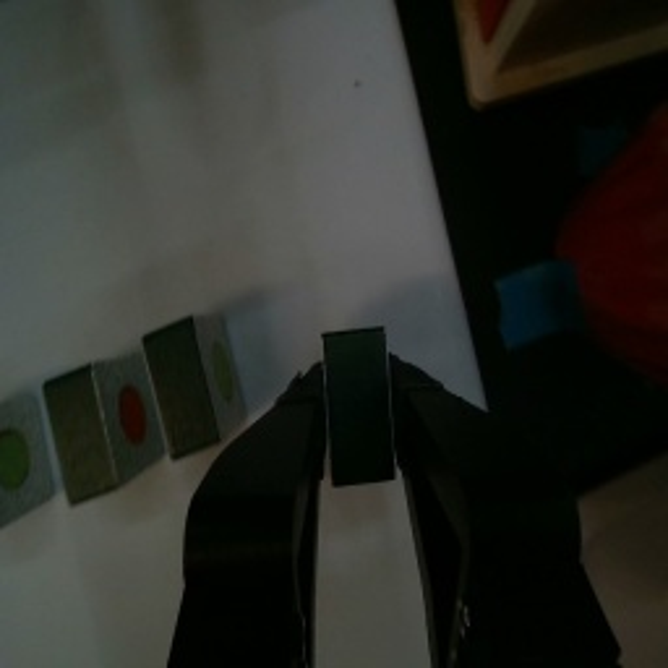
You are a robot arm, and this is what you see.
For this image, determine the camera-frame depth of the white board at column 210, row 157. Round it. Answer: 7 inches
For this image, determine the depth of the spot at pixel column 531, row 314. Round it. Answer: 7 inches
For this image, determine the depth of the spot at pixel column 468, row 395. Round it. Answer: 7 inches
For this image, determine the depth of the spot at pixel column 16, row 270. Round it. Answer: 7 inches
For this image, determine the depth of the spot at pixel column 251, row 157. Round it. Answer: 7 inches
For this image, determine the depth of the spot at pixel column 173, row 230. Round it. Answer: 7 inches
